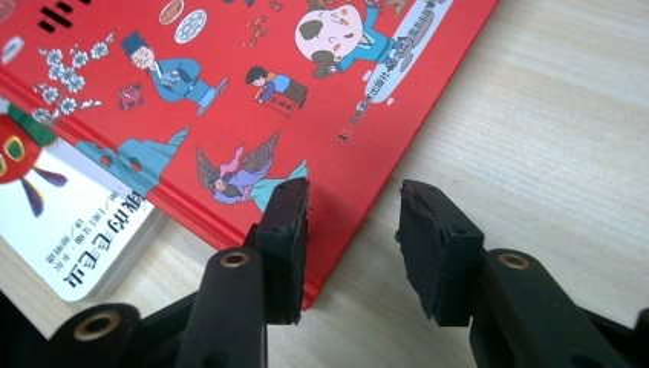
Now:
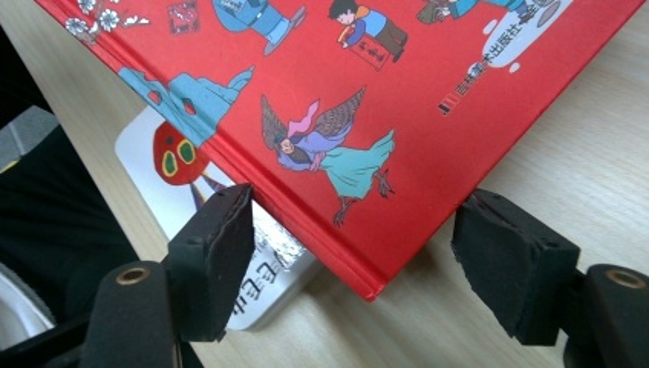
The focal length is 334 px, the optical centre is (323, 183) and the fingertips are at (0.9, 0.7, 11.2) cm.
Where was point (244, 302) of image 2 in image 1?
[81, 274]
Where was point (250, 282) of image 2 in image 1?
[86, 255]
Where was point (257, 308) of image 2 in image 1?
[94, 277]
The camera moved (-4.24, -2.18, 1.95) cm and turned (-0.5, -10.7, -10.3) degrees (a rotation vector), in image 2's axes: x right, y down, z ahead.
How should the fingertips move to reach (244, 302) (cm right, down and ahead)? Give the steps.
Match in image 1: (81, 274)
Lens distortion: small
With the camera's turn undone = (81, 274) rotated by (0.5, 10.7, 10.3) degrees = (155, 227)
Parallax in x = 155 − 244 = -89 px
Pixels from centre = 155 − 323 = -168 px
Depth = (focal length × move right − pixels from centre × move ahead) ÷ parallax = (334 × (-4.24) − (-168) × 1.95) ÷ (-89) = (-1416.16 − (-327.6)) ÷ (-89) = -1088.56 ÷ (-89) = 12.2 cm
Right of the camera = (x − centre x) × depth ÷ focal length = (244 − 323) × 12.2 ÷ 334 = -2.9 cm
Down from the camera = (y − centre y) × depth ÷ focal length = (302 − 183) × 12.2 ÷ 334 = 4.3 cm
Offset = (right, down, depth) − fingertips = (-2.9, 4.3, 12.2) − (0.9, 0.7, 11.2) = (-3.8, 3.6, 1.0) cm
Is that point where the fingertips would close? no
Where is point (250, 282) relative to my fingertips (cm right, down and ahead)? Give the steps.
Match in image 1: (86, 255)
Lens distortion: small
With the camera's turn undone = (86, 255) rotated by (0.5, 10.7, 10.3) degrees = (162, 211)
Parallax in x = 162 − 250 = -88 px
Pixels from centre = 162 − 323 = -161 px
Depth = (focal length × move right − pixels from centre × move ahead) ÷ parallax = (334 × (-4.24) − (-161) × 1.95) ÷ (-88) = (-1416.16 − (-313.95)) ÷ (-88) = -1102.21 ÷ (-88) = 12.5 cm
Right of the camera = (x − centre x) × depth ÷ focal length = (250 − 323) × 12.5 ÷ 334 = -2.7 cm
Down from the camera = (y − centre y) × depth ÷ focal length = (282 − 183) × 12.5 ÷ 334 = 3.7 cm
Offset = (right, down, depth) − fingertips = (-2.7, 3.7, 12.5) − (0.9, 0.7, 11.2) = (-3.6, 3.0, 1.3) cm
Is that point where the fingertips would close? no
